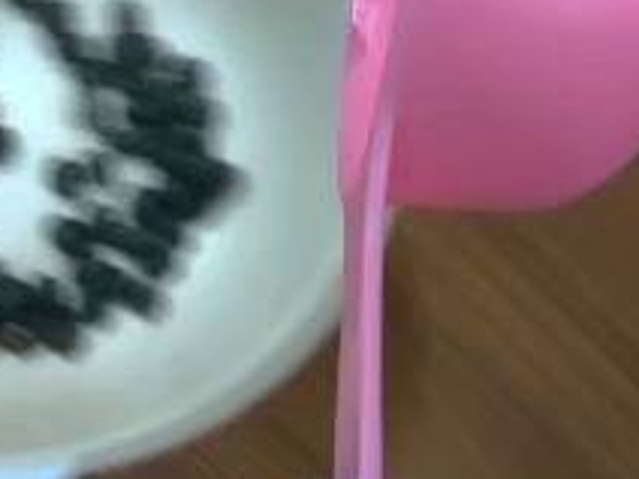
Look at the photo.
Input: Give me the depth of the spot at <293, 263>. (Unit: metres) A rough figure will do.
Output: Roughly 0.24 m.
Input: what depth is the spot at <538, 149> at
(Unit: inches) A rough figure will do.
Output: That's 4 in.
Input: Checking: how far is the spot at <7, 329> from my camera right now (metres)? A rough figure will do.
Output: 0.25 m.
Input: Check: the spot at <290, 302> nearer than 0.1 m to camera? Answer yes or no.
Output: No
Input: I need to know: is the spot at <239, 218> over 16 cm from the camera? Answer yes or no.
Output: Yes
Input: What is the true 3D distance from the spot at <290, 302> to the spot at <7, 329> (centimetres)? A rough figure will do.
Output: Best guess: 8 cm.
